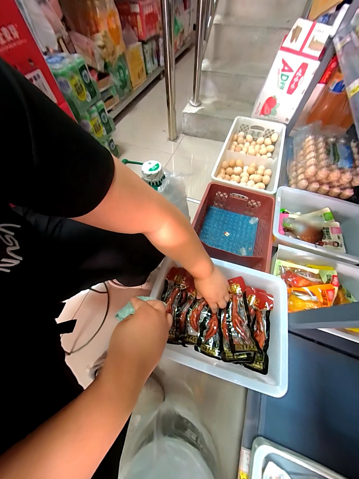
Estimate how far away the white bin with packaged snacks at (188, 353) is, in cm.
47.7
